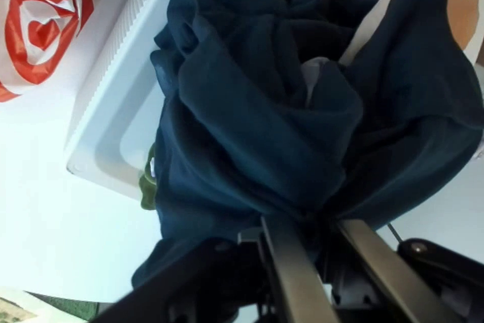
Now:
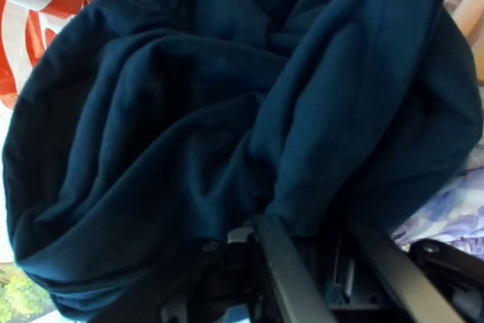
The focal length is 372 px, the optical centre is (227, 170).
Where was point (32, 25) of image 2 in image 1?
[11, 22]
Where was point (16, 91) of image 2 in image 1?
[1, 83]
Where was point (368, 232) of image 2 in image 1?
on the gripper
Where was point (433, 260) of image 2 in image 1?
on the gripper
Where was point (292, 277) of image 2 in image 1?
on the gripper
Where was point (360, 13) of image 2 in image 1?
out of view
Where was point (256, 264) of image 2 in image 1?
on the gripper
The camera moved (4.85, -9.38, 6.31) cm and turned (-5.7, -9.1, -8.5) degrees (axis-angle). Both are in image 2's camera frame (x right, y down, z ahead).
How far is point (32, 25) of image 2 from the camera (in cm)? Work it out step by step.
Match in image 1: (11, 22)
Lens distortion: small
Without the rotation = (11, 22) rotated by (5.7, 9.1, 8.5) degrees = (101, -36)
Shift in x = 101 - 32 = 69 px
Pixels from centre = 101 - 227 = -126 px
Depth = (focal length × move right - pixels from centre × move ahead) / shift = (372 × 4.85 - (-126) × 6.31) / 69 = (1804.2 - (-795.06)) / 69 = 2599.26 / 69 = 37.7 cm
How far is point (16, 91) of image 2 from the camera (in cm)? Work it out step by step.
Match in image 1: (1, 83)
Lens distortion: small
Without the rotation = (1, 83) rotated by (5.7, 9.1, 8.5) degrees = (86, 24)
Shift in x = 86 - 16 = 70 px
Pixels from centre = 86 - 227 = -141 px
Depth = (focal length × move right - pixels from centre × move ahead) / shift = (372 × 4.85 - (-141) × 6.31) / 70 = (1804.2 - (-889.71)) / 70 = 2693.91 / 70 = 38.5 cm
